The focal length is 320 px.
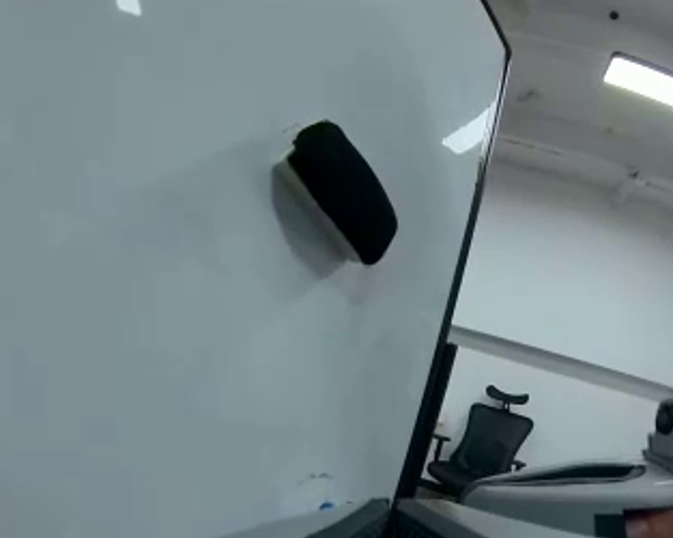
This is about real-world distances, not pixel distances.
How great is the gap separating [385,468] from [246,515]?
0.669 feet

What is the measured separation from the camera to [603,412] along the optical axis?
6.890 ft

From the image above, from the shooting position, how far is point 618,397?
209.1 cm

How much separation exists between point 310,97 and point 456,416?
2.958 metres

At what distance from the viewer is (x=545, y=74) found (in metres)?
2.268

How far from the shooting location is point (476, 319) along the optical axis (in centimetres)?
284.4

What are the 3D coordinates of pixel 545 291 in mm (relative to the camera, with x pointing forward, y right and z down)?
(2688, 1956, 143)

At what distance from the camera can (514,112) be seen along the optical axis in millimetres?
2891

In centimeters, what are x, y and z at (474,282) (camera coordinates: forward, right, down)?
(297.4, 132.4, 10.2)

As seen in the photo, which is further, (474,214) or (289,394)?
(474,214)

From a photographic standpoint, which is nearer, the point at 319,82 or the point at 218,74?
the point at 218,74

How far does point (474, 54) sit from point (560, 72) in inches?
103.96

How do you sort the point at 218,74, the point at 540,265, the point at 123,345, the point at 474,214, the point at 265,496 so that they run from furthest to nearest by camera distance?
the point at 540,265 → the point at 474,214 → the point at 265,496 → the point at 218,74 → the point at 123,345

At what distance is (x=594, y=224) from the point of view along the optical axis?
2701mm

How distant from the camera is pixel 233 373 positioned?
0.770 feet

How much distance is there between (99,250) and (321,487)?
29.1cm

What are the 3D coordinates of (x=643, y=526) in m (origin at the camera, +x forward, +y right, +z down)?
(0.065, 0.118, 0.095)

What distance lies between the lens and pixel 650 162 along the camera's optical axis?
2.278m

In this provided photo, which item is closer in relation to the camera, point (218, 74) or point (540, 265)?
point (218, 74)

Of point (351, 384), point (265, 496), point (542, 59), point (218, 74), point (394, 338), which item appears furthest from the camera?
point (542, 59)

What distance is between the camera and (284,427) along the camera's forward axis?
10.38 inches

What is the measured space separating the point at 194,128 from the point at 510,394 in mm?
2941

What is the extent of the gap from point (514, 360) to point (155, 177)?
3062mm
